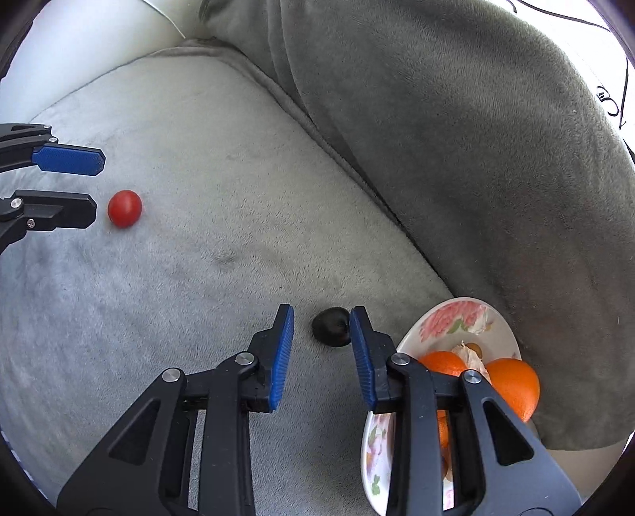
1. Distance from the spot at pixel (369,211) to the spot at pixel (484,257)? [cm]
9.9 cm
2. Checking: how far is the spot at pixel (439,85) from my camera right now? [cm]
10.0 cm
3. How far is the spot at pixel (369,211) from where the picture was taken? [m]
0.193 m
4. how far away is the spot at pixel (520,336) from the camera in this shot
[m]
0.151 m
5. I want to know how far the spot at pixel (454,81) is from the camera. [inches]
3.6 in
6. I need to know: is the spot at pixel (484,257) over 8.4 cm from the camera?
Yes
